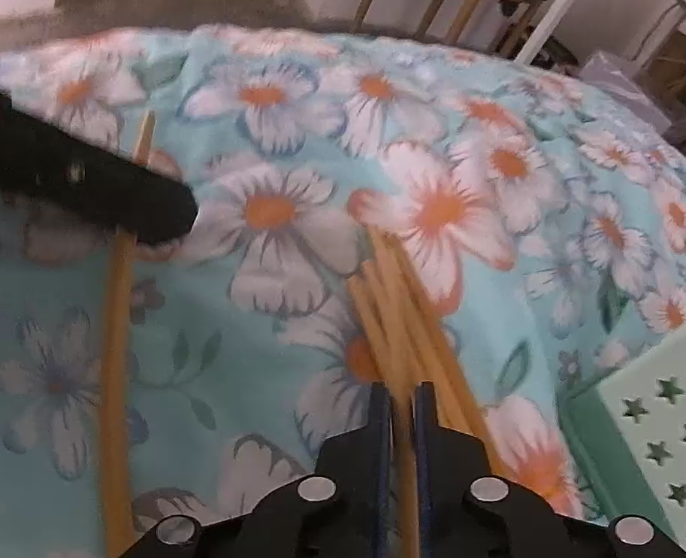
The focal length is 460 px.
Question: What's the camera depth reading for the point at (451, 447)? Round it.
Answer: That's 9 centimetres.

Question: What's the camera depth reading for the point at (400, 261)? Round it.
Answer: That's 16 centimetres.

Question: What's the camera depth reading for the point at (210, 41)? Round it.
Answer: That's 21 centimetres.

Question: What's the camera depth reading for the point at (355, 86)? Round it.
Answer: That's 20 centimetres.

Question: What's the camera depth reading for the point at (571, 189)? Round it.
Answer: That's 22 centimetres.

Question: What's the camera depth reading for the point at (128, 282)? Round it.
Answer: That's 13 centimetres.

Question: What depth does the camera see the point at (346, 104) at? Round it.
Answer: 20 centimetres.

